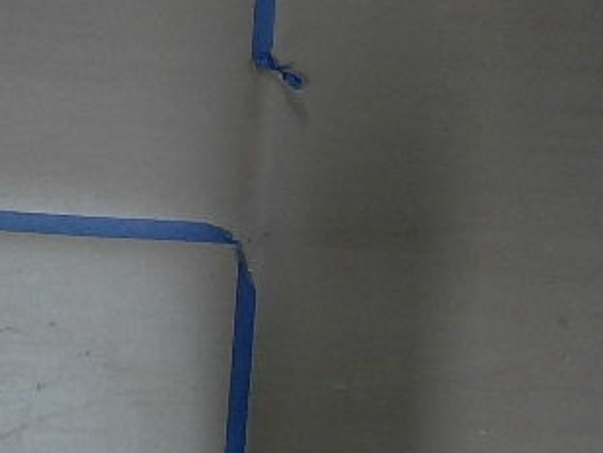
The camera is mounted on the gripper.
1. need distance the spot at [32, 340] to the spot at [159, 399]
a: 70 millimetres
b: 46 millimetres
c: 31 millimetres
a
2. I'm checking: the spot at [159, 399] further than 200 millimetres from the camera?
a: Yes
b: No
a
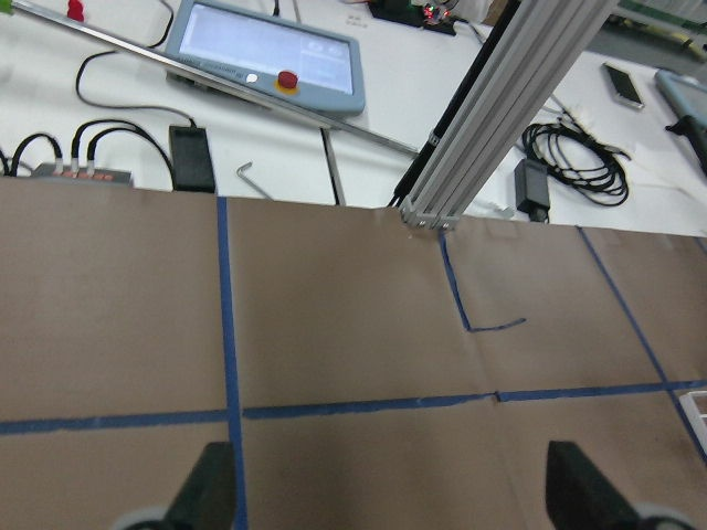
3. need distance the spot at [662, 108] to the spot at [176, 168]
a: 1188 millimetres
b: 784 millimetres
c: 517 millimetres
d: 1800 millimetres
a
4. I'm checking: the spot at [16, 329] further than 960 millimetres from the camera?
a: Yes
b: No
b
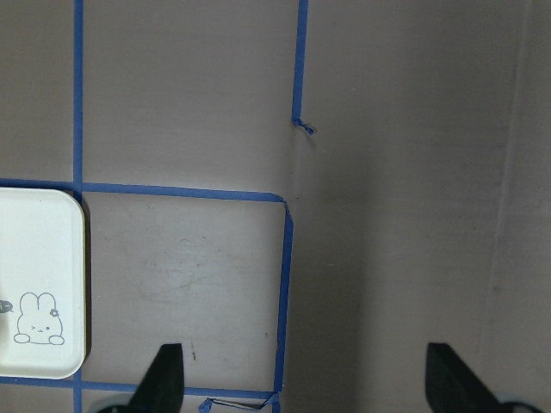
5. need distance the spot at [517, 398] to the spot at [77, 148]
a: 351 millimetres
b: 594 millimetres
b
6. I'm checking: the spot at [248, 58] further than 200 millimetres from the camera?
a: Yes
b: No
a
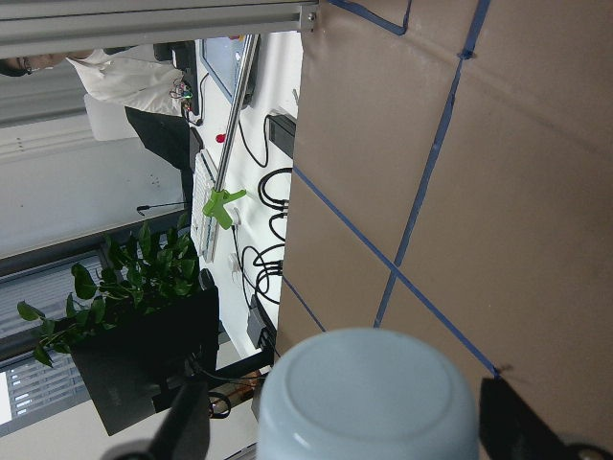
7. need distance the spot at [399, 281] to the spot at [511, 414]
a: 408 millimetres
b: 605 millimetres
c: 275 millimetres
d: 899 millimetres
a
8. I'm checking: the spot at [492, 113] further than 270 millimetres from the camera?
a: Yes
b: No
a
